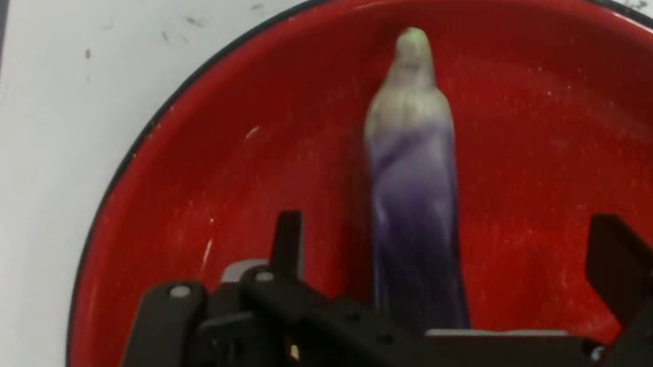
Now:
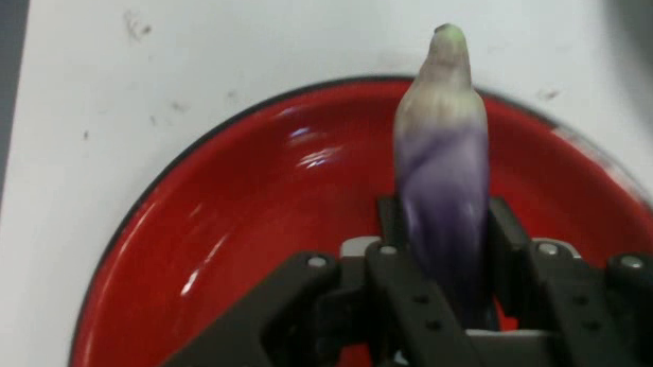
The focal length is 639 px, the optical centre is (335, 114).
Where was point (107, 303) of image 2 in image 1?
[113, 244]
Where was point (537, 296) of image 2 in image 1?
on the gripper
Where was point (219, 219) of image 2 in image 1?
[243, 149]
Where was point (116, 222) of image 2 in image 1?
[122, 154]
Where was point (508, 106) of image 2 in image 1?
[600, 6]
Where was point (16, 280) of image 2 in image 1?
[7, 221]
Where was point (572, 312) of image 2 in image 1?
on the gripper
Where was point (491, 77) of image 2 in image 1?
out of view
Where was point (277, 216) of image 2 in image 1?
[310, 148]
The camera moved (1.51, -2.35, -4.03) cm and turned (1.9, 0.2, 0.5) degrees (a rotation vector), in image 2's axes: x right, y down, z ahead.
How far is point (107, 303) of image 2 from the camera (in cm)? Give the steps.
In image 1: (113, 244)
Lens distortion: small
With the camera's turn undone = (113, 244) rotated by (-1.9, -0.2, -0.5) degrees = (110, 268)
Disparity in y = 268 - 303 = -35 px
Pixels from centre = 268 - 114 = 154 px
Depth = (focal length · move down - pixels from centre · move ahead) / disparity = (639 · (-2.35) - 154 · (-4.03)) / (-35) = (-1501.65 - (-620.62)) / (-35) = -881.03 / (-35) = 25.2 cm
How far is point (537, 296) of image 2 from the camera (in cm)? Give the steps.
In image 1: it moves with the camera, so can't triangulate
Depth by eye ≈ 12.1 cm
